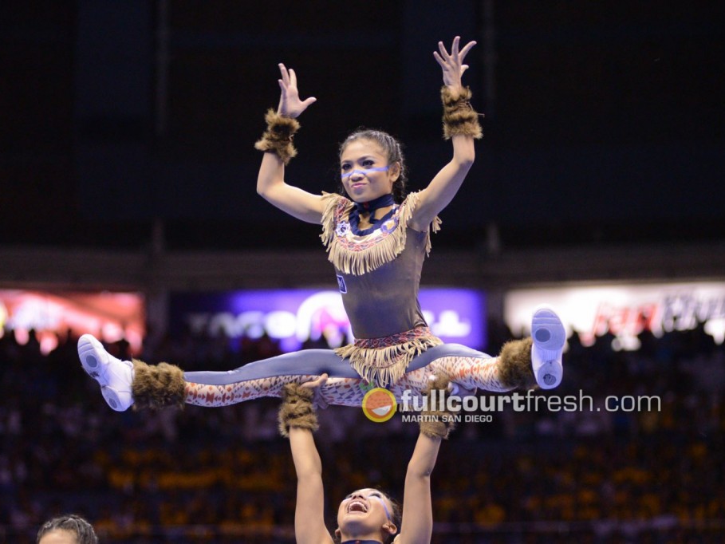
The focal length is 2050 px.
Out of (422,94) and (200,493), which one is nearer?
(200,493)

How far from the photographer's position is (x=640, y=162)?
23294mm

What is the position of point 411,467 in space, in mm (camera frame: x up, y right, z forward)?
(-719, 179, 7580)

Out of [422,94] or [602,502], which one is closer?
[602,502]

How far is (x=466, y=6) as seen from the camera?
78.7ft

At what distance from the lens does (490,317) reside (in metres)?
25.7

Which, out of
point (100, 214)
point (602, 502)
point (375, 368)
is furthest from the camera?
point (100, 214)

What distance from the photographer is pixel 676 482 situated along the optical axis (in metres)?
18.0

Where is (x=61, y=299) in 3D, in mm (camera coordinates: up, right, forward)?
(-368, -4028, 27419)

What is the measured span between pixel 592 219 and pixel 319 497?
16454 mm

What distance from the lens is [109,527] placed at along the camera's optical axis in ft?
53.7

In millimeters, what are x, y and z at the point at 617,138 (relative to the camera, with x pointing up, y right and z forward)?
(1591, 3039, 24496)

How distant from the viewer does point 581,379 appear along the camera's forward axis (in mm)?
21411

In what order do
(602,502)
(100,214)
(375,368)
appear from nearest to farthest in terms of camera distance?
(375,368)
(602,502)
(100,214)

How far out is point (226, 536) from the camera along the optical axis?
15499mm

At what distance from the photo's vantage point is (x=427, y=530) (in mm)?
7420

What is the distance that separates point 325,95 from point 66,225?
12.3 ft

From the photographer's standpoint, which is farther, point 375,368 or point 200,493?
point 200,493

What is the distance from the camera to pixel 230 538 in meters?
15.5

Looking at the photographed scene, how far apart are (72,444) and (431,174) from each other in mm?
5359

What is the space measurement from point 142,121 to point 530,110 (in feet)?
16.2

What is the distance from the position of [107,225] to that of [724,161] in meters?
8.40

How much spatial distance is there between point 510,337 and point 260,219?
3.49m
